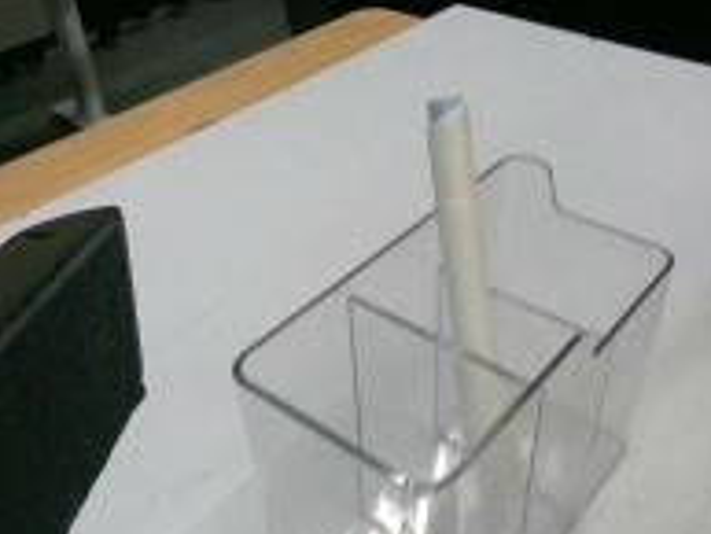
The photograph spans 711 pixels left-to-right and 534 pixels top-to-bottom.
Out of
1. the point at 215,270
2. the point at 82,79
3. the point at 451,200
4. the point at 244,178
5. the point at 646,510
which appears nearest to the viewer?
the point at 451,200

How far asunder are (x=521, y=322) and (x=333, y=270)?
0.133 metres

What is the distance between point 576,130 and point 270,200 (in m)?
0.194

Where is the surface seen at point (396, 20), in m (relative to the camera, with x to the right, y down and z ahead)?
(0.037, -0.217, 0.708)

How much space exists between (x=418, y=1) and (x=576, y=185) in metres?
0.858

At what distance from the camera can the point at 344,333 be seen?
0.218 m

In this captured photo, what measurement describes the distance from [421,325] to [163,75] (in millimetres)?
2259

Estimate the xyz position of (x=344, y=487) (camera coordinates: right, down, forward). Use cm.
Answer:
(-0.2, 4.9, 17.7)

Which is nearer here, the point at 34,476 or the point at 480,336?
the point at 34,476

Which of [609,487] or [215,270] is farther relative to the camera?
[215,270]

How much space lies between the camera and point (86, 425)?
0.091 metres

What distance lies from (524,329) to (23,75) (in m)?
2.436

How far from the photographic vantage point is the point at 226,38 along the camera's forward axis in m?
2.558

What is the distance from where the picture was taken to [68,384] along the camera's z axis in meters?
0.087

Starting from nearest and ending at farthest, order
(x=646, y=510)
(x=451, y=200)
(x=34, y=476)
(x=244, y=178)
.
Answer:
(x=34, y=476), (x=451, y=200), (x=646, y=510), (x=244, y=178)

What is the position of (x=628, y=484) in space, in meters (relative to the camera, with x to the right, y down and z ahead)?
(0.097, 0.077, 0.277)

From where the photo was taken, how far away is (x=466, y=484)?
0.166m

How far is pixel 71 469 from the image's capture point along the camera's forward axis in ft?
0.289

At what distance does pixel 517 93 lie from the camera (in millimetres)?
536

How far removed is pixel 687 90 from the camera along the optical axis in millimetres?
522

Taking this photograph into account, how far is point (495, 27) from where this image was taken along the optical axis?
2.082 ft

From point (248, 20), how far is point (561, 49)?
223.9cm

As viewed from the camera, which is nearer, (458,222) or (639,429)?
(458,222)
